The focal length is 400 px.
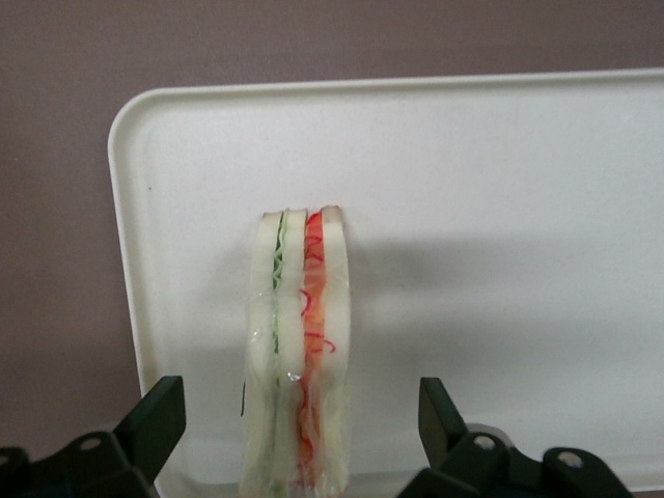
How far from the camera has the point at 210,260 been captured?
0.241 metres

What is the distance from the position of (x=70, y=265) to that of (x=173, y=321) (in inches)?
2.76

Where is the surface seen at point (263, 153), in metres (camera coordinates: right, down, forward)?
(-0.041, -0.058, 0.232)

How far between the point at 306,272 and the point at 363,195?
6.7 centimetres

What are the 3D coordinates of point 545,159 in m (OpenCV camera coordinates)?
(0.125, -0.057, 0.238)

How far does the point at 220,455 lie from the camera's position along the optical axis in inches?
10.28

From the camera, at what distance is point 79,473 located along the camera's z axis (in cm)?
9.3

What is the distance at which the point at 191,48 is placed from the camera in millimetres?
223

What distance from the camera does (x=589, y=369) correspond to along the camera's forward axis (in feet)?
0.856

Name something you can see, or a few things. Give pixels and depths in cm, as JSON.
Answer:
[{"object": "sandwich", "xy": [300, 352], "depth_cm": 17.0}, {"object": "tray", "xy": [499, 209], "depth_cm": 24.2}]

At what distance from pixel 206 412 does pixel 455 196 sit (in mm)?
206

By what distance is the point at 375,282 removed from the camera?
24.7cm

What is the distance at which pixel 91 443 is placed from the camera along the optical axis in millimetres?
104

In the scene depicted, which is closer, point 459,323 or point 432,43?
point 432,43

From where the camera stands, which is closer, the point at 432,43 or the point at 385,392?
the point at 432,43

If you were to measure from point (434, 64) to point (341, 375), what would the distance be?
17.7cm

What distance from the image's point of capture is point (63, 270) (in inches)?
9.49

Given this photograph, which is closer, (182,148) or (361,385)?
(182,148)
